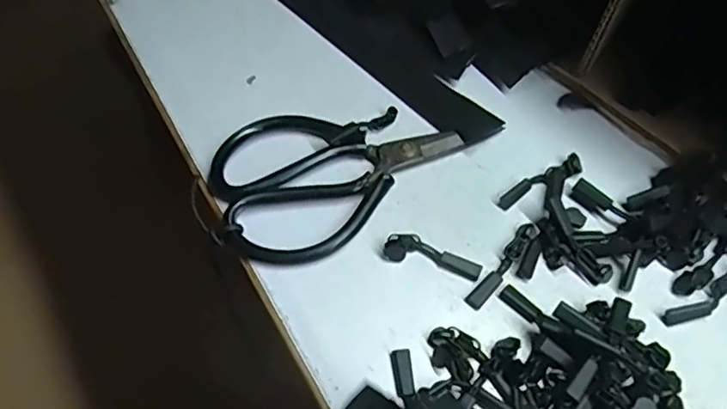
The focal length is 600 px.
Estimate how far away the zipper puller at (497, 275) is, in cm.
33.9
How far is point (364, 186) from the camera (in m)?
0.364
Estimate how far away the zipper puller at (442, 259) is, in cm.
34.0
